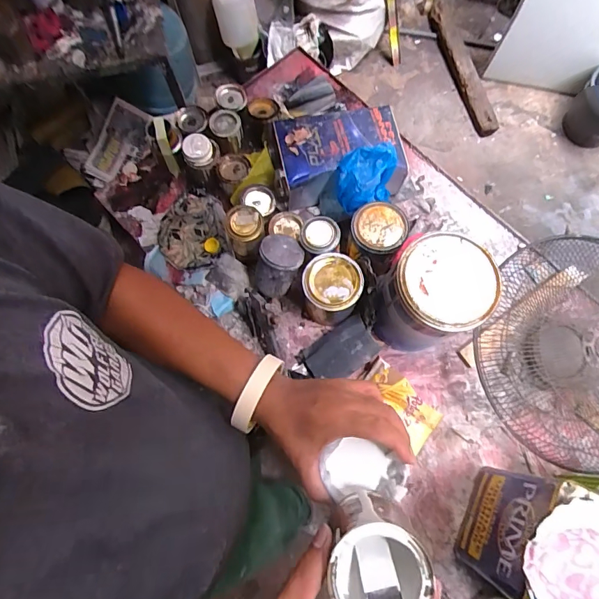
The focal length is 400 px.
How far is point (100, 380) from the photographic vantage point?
0.308 m

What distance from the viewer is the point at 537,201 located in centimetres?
170.5

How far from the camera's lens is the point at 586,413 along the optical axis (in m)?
0.769

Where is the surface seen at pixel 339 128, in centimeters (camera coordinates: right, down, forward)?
(8.1, -34.5, 80.8)

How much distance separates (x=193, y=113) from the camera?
0.869 m

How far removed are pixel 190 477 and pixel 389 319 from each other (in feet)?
1.469

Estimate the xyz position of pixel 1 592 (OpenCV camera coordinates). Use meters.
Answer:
(-0.162, 0.160, 0.221)

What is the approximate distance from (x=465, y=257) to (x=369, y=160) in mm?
264

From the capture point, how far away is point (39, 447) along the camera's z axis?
0.856ft

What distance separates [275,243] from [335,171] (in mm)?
185

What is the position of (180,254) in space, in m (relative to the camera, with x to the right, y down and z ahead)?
(-0.248, -0.095, 0.841)

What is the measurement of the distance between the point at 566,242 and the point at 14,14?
1303 millimetres

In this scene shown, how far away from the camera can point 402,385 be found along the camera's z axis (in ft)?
2.456

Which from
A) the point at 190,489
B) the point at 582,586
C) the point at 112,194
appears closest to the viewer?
the point at 190,489

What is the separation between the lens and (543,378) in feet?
2.559

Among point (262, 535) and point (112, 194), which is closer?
point (262, 535)

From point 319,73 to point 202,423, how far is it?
2.900 feet

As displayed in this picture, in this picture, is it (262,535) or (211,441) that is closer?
(211,441)

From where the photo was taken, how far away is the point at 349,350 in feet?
2.415

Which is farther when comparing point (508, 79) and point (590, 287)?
point (508, 79)

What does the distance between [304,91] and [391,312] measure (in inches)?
22.02

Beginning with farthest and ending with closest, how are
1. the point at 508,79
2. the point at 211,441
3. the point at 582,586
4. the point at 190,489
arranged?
the point at 508,79
the point at 582,586
the point at 211,441
the point at 190,489

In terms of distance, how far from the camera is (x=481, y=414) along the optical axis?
2.518 ft
